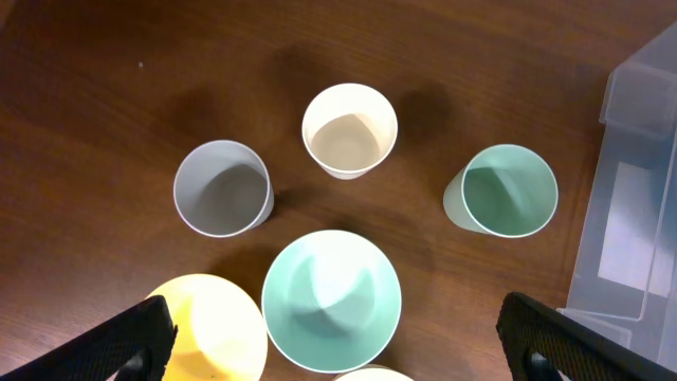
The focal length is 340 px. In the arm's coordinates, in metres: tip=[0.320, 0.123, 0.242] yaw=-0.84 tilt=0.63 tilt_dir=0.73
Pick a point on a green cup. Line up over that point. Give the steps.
Green cup: pixel (332, 295)
Going straight down, the gripper lands at: (337, 270)
Gap right in the picture ≈ -0.004 m
Gap up in the picture ≈ -0.026 m
Picture right, in the arm's axes = (cos(yaw), sin(yaw)) = (cos(-0.84), sin(-0.84)) = (0.667, -0.745)
Picture up, in the arm's axes = (-sin(yaw), cos(yaw)) = (0.745, 0.667)
Move = gap right * picture right + gap up * picture up = -0.004 * (0.667, -0.745) + (-0.026) * (0.745, 0.667) = (-0.022, -0.014) m
New position = tip + move = (0.320, 0.123) + (-0.022, -0.014) = (0.298, 0.109) m
Distance to move = sqrt((-0.022)^2 + (-0.014)^2) = 0.026 m
Lined up to begin with (within 0.02 m)? 0.026 >= 0.02, so no
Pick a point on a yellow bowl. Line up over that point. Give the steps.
Yellow bowl: pixel (219, 350)
Going straight down, the gripper lands at: (337, 270)
Gap right in the picture ≈ -0.113 m
Gap up in the picture ≈ -0.078 m
Picture right, in the arm's axes = (cos(yaw), sin(yaw)) = (cos(-0.84), sin(-0.84)) = (0.667, -0.745)
Picture up, in the arm's axes = (-sin(yaw), cos(yaw)) = (0.745, 0.667)
Move = gap right * picture right + gap up * picture up = -0.113 * (0.667, -0.745) + (-0.078) * (0.745, 0.667) = (-0.133, 0.032) m
New position = tip + move = (0.320, 0.123) + (-0.133, 0.032) = (0.187, 0.155) m
Distance to move = sqrt((-0.133)^2 + 0.032^2) = 0.137 m
Lined up to begin with (within 0.02 m)? 0.137 >= 0.02, so no
